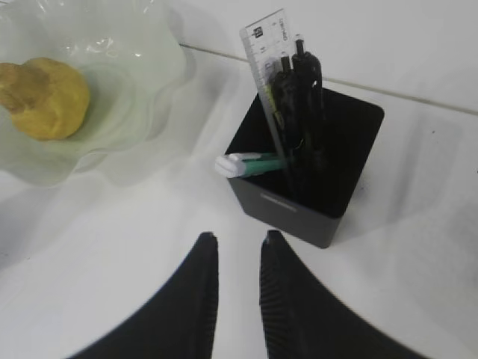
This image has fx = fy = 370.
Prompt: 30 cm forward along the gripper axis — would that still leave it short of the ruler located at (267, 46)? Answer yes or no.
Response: No

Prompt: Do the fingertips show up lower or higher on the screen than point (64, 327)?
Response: Higher

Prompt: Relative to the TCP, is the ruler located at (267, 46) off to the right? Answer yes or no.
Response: Yes

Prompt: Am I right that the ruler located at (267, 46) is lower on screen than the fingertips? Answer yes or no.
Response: No

